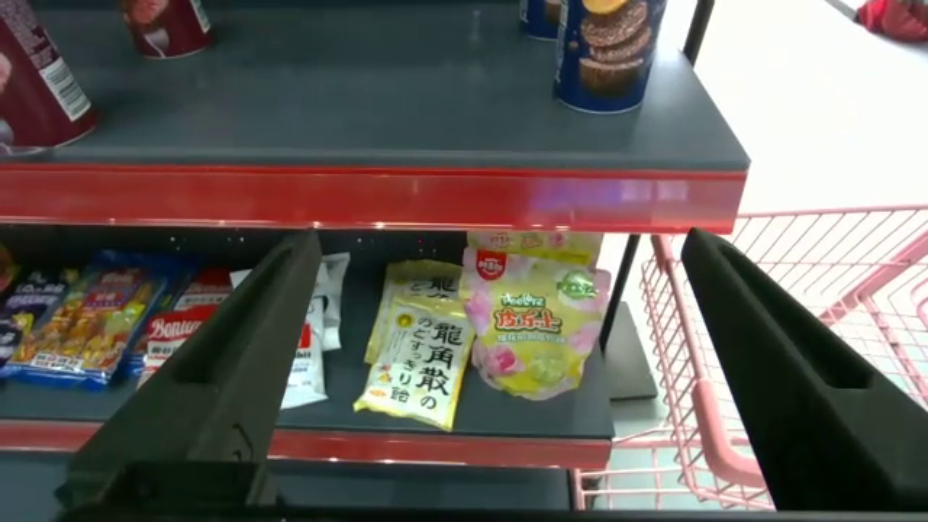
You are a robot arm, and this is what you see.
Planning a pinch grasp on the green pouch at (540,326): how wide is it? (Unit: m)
0.152
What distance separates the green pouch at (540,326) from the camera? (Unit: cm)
56.5
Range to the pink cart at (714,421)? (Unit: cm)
39.2
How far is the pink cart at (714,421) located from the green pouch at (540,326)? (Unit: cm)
21.6
